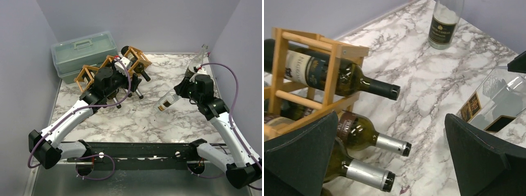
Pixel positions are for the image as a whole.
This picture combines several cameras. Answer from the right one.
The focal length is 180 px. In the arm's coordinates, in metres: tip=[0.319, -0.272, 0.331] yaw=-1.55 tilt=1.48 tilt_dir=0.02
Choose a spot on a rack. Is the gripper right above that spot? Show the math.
Rack: pixel (281, 69)
Where the gripper would land: (390, 182)
Gap right in the picture ≈ -0.200 m
Gap up in the picture ≈ 0.153 m
Picture right, in the arm's axes = (cos(yaw), sin(yaw)) = (cos(-1.55), sin(-1.55)) = (0.021, -1.000)
Picture up, in the arm's axes = (-sin(yaw), cos(yaw)) = (1.000, 0.021)
Move = gap right × picture right + gap up × picture up = -0.200 × (0.021, -1.000) + 0.153 × (1.000, 0.021) = (0.149, 0.203) m
New position = tip + move = (0.319, -0.272) + (0.149, 0.203) = (0.468, -0.069) m
Distance to move = √(0.149² + 0.203²) = 0.252 m
Lined up (within 0.02 m)? 0.252 ≥ 0.02, so no
